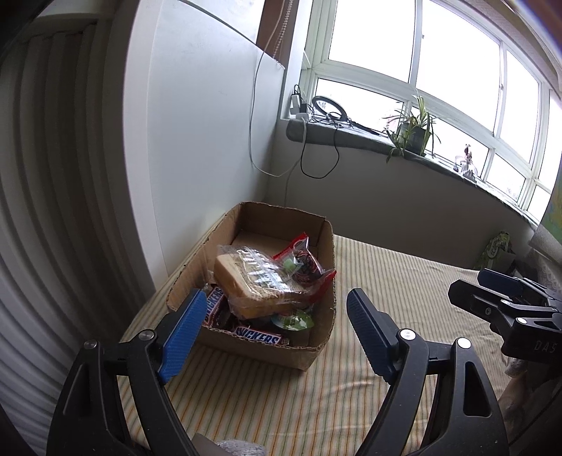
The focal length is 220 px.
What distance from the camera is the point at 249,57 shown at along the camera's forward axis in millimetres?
347

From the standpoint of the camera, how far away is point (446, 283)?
0.36 meters

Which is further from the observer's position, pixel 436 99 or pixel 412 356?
pixel 436 99

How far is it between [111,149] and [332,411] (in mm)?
351

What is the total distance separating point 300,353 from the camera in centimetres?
17.4

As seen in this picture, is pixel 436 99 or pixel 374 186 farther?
pixel 436 99

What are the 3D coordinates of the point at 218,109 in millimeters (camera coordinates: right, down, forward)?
(-102, -215, 321)

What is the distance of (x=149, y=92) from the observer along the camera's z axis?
0.16m

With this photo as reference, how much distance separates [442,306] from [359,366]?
0.24 meters

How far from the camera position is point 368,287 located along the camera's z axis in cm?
33.7

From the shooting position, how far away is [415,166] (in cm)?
66.1

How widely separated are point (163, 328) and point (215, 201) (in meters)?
0.38

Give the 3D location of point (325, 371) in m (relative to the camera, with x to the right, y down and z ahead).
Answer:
(0.055, 0.159, 0.207)

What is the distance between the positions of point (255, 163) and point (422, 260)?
530 mm

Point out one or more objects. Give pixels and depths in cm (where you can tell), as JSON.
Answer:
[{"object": "green-lidded cup", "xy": [294, 321], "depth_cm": 23.6}, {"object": "wrapped sandwich", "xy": [255, 283], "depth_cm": 23.1}, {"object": "red snack bag", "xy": [304, 263], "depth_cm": 26.9}, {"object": "green packet", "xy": [496, 246]}, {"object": "open cardboard box", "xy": [318, 246]}]

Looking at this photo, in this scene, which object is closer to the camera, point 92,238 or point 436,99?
point 92,238

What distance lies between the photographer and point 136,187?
192mm

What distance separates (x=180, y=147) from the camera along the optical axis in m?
0.26
